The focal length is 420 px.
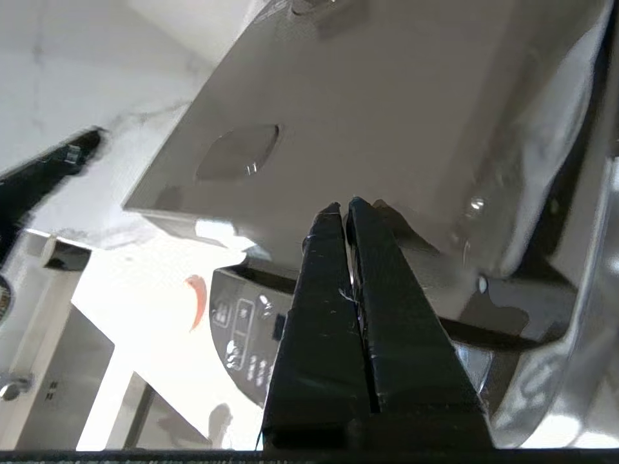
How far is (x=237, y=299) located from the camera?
0.976 feet

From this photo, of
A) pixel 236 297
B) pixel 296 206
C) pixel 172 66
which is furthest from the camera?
pixel 172 66

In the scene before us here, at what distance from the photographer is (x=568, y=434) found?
0.288 m

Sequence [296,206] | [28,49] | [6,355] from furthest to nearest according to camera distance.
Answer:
1. [6,355]
2. [28,49]
3. [296,206]

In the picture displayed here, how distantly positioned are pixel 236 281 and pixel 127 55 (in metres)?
0.615

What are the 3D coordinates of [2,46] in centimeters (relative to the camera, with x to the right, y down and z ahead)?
(-45.5, -27.6, 61.3)

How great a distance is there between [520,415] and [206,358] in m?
0.533

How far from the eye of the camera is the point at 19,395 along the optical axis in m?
1.148

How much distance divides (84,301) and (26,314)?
0.941 ft

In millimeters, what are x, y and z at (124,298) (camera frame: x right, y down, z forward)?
(-407, 146, 906)

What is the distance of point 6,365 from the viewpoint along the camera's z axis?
1.171 meters

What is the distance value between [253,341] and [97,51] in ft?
2.146

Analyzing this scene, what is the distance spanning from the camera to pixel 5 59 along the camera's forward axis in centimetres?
61.6

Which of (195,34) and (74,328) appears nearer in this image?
(195,34)

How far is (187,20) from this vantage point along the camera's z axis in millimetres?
711

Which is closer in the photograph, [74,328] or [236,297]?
[236,297]

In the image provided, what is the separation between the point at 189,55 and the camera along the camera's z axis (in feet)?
2.655

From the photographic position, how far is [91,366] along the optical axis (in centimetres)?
121.0

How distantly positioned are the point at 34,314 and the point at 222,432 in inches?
37.09

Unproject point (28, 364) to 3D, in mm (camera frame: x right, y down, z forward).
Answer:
(-818, 385, 1199)

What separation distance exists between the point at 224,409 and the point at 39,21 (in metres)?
0.650

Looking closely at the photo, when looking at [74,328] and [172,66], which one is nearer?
[172,66]

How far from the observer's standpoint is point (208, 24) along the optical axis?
2.305 ft
